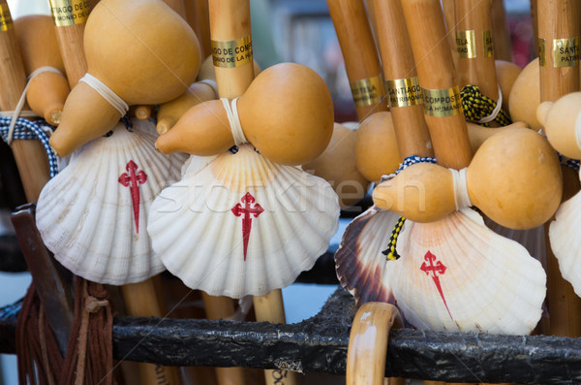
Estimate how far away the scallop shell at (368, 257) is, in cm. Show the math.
Edge pixels: (368, 208), (365, 302)
Real span ≈ 7.8 cm
Span in the image = √((368 − 365)² + (302 − 208)²) = 94 px
Focal length ≈ 600 px
Depth = focal length × real span / span in the image = 600 × 7.8 / 94 = 49.8 cm
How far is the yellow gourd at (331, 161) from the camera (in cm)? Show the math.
Edge pixels: (335, 123), (343, 209)
Real span ≈ 7.6 cm
Span in the image = √((343 − 335)² + (209 − 123)²) = 86 px
Depth = focal length × real span / span in the image = 600 × 7.6 / 86 = 53.0 cm
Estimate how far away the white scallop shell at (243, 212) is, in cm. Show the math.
Edge pixels: (148, 221), (338, 221)
Real span ≈ 15.6 cm
Span in the image = 338 − 148 = 190 px
Depth = focal length × real span / span in the image = 600 × 15.6 / 190 = 49.3 cm
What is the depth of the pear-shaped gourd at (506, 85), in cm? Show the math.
Edge pixels: (518, 65), (503, 108)
Real span ≈ 3.8 cm
Span in the image = √((518 − 503)² + (108 − 65)²) = 46 px
Depth = focal length × real span / span in the image = 600 × 3.8 / 46 = 49.6 cm
